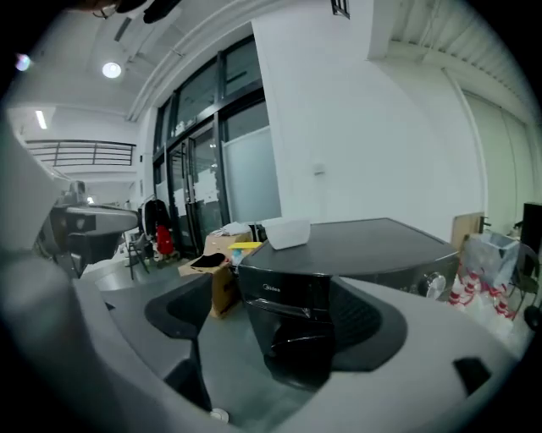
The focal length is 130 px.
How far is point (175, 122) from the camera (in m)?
2.370
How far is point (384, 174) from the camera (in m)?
0.826
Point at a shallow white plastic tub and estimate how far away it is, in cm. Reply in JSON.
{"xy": [289, 232], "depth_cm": 40.9}
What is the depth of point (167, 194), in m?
2.421
